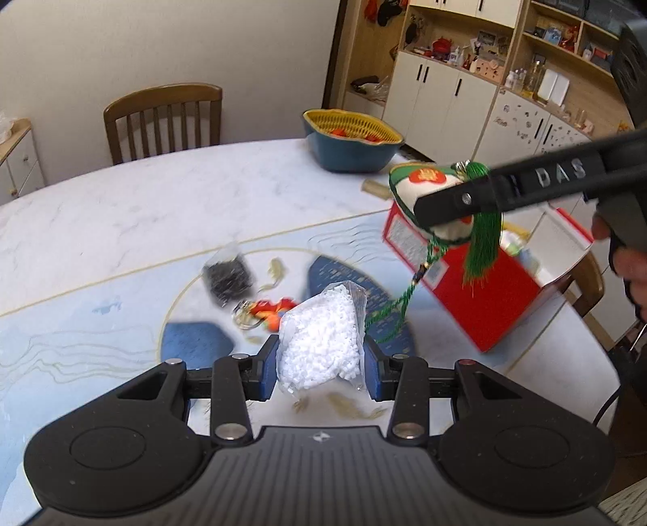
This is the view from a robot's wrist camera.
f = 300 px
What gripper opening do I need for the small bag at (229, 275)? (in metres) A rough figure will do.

Approximately 0.05 m.

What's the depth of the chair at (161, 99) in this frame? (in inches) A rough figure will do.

Depth: 34 in.

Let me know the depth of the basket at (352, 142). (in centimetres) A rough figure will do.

46 cm or so.

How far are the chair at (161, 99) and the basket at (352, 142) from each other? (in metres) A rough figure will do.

Somewhere around 0.85 m.

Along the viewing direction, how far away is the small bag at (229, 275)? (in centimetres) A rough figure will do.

Depth: 28 cm.

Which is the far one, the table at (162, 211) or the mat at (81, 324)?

The table is deeper.

